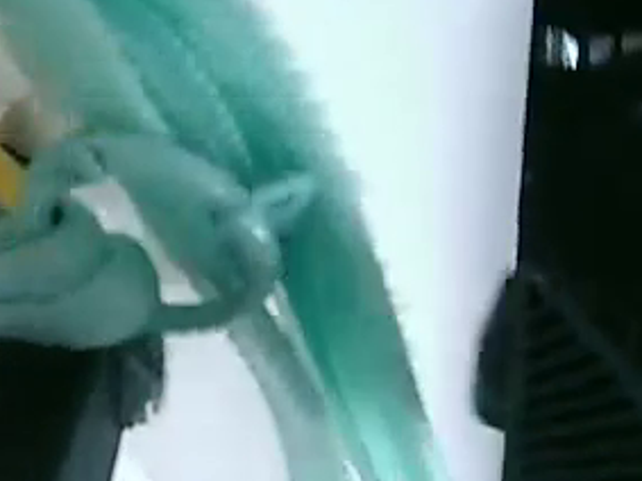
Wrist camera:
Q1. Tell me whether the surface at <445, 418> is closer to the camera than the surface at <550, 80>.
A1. yes

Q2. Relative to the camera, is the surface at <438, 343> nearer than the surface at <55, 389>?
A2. no

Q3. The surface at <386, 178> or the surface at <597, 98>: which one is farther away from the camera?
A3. surface at <597, 98>

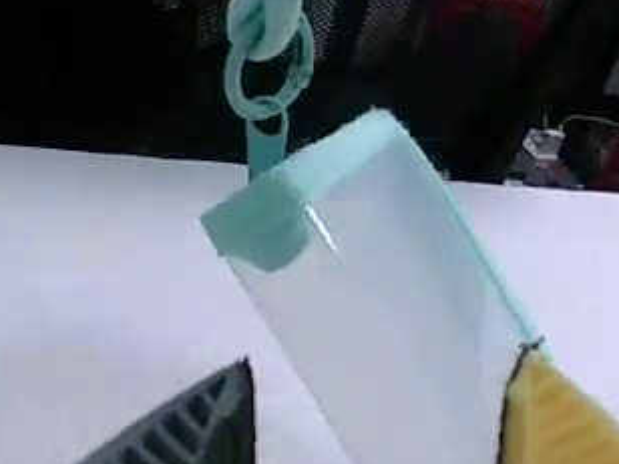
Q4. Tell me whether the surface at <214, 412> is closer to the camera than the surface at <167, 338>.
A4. yes

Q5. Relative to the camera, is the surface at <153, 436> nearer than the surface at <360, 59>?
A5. yes

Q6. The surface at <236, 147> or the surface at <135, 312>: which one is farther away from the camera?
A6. surface at <236, 147>

